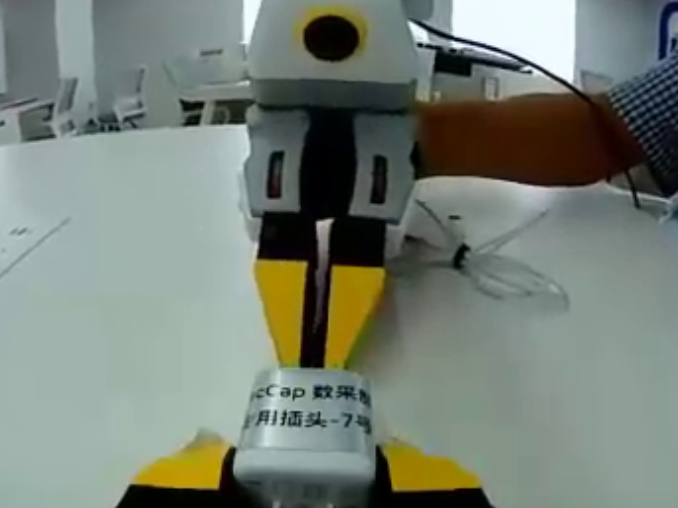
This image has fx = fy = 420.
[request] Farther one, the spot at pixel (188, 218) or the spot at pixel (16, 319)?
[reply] spot at pixel (188, 218)
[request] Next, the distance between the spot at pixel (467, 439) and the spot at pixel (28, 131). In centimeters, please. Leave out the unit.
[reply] 370.9
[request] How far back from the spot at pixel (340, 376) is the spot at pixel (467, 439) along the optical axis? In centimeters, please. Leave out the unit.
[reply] 3.0
